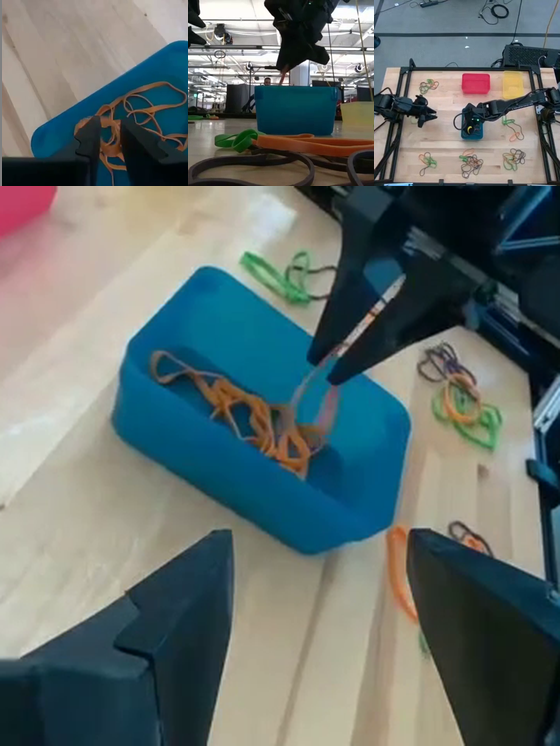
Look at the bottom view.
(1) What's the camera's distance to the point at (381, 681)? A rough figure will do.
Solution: 33 cm.
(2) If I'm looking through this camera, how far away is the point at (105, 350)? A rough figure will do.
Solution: 34 cm.
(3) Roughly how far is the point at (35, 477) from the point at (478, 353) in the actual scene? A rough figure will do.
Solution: 57 cm.
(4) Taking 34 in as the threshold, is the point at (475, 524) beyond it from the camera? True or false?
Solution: False.
